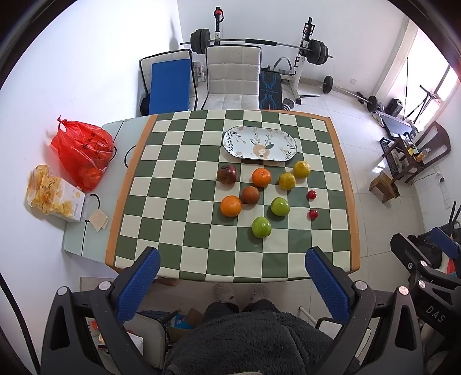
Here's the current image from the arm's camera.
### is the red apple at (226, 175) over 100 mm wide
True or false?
false

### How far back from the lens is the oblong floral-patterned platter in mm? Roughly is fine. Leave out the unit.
648

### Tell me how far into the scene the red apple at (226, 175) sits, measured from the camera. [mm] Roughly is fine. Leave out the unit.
537

